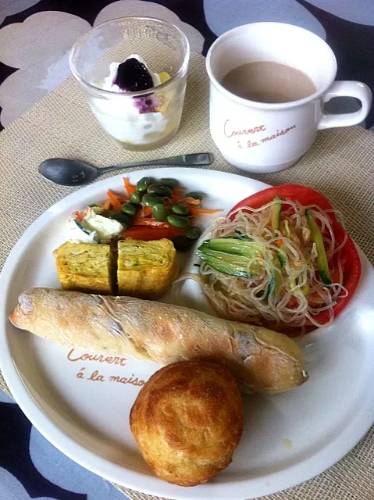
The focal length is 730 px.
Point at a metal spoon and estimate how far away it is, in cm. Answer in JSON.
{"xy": [90, 172], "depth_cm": 51.7}
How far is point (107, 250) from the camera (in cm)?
45.7
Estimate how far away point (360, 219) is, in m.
0.49
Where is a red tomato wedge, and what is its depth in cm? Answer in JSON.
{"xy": [338, 231], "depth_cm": 45.5}
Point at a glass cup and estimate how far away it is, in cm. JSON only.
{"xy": [137, 106], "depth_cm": 49.0}
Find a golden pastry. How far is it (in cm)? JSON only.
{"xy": [187, 421], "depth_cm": 37.8}
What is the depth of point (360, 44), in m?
0.63
